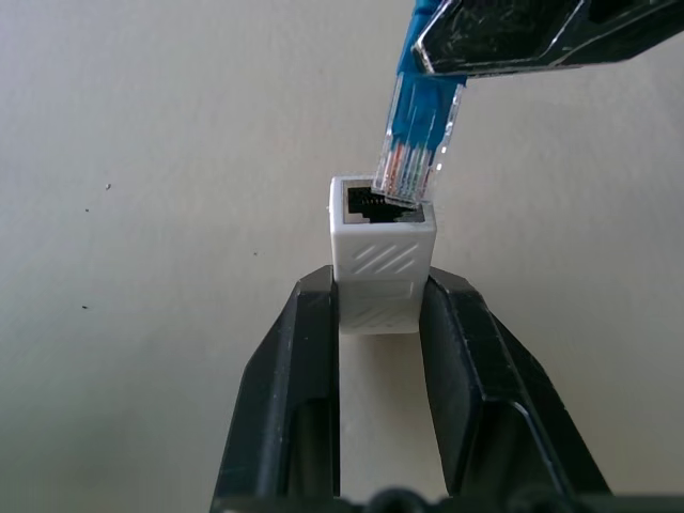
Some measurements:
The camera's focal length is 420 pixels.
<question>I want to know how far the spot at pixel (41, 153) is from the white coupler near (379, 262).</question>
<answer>123 millimetres.</answer>
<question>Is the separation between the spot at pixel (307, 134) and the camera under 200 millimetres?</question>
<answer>Yes.</answer>
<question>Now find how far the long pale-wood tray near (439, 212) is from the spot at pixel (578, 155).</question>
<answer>Not in frame.</answer>
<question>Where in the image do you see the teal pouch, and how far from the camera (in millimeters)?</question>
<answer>Not in view.</answer>
